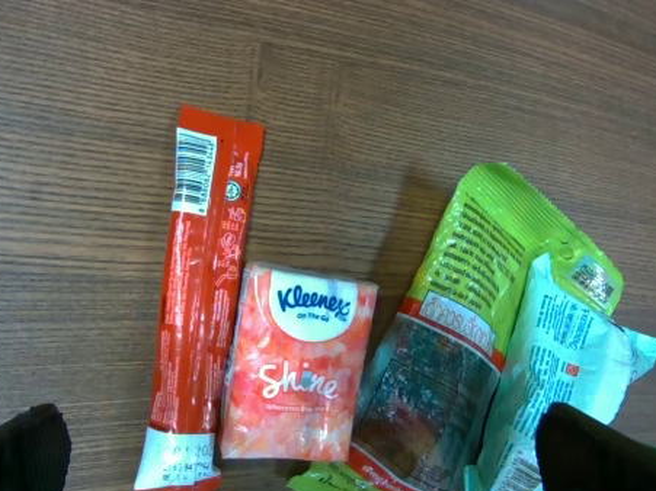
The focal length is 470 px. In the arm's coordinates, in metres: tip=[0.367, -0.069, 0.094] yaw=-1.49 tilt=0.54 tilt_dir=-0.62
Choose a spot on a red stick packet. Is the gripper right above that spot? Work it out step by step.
Red stick packet: at (202, 291)
Going straight down, the gripper lands at: (216, 336)
Offset right in the picture ≈ -0.005 m
Offset up in the picture ≈ 0.017 m
Picture right, in the arm's axes = (cos(yaw), sin(yaw)) = (cos(-1.49), sin(-1.49)) = (0.081, -0.997)
Picture up, in the arm's axes = (-sin(yaw), cos(yaw)) = (0.997, 0.081)
Move = offset right × picture right + offset up × picture up = -0.005 × (0.081, -0.997) + 0.017 × (0.997, 0.081) = (0.017, 0.006) m
Target = tip + move = (0.367, -0.069) + (0.017, 0.006) = (0.384, -0.063) m
Length of the move = √(0.017² + 0.006²) = 0.018 m
Lined up (within 0.02 m)? 0.018 < 0.02, so yes
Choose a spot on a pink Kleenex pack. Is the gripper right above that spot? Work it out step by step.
Pink Kleenex pack: at (297, 362)
Going straight down, the gripper lands at: (216, 336)
Offset right in the picture ≈ 0.028 m
Offset up in the picture ≈ -0.009 m
Picture right, in the arm's axes = (cos(yaw), sin(yaw)) = (cos(-1.49), sin(-1.49)) = (0.081, -0.997)
Picture up, in the arm's axes = (-sin(yaw), cos(yaw)) = (0.997, 0.081)
Move = offset right × picture right + offset up × picture up = 0.028 × (0.081, -0.997) + (-0.009) × (0.997, 0.081) = (-0.007, -0.029) m
Target = tip + move = (0.367, -0.069) + (-0.007, -0.029) = (0.360, -0.098) m
Length of the move = √((-0.007)² + (-0.029)²) = 0.030 m
Lined up (within 0.02 m)? 0.030 ≥ 0.02, so no
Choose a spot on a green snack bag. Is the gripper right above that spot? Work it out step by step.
Green snack bag: at (464, 349)
Going straight down, the gripper lands at: (216, 336)
Offset right in the picture ≈ 0.107 m
Offset up in the picture ≈ -0.011 m
Picture right, in the arm's axes = (cos(yaw), sin(yaw)) = (cos(-1.49), sin(-1.49)) = (0.081, -0.997)
Picture up, in the arm's axes = (-sin(yaw), cos(yaw)) = (0.997, 0.081)
Move = offset right × picture right + offset up × picture up = 0.107 × (0.081, -0.997) + (-0.011) × (0.997, 0.081) = (-0.002, -0.108) m
Target = tip + move = (0.367, -0.069) + (-0.002, -0.108) = (0.365, -0.177) m
Length of the move = √((-0.002)² + (-0.108)²) = 0.108 m
Lined up (within 0.02 m)? 0.108 ≥ 0.02, so no
